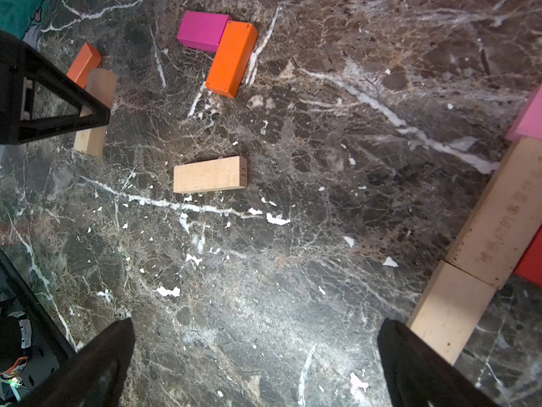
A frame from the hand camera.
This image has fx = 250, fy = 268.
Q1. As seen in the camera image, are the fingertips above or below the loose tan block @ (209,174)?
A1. below

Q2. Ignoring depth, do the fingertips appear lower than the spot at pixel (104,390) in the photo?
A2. no

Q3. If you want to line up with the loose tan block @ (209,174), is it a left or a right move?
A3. left

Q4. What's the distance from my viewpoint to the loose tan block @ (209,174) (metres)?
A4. approximately 0.229 metres

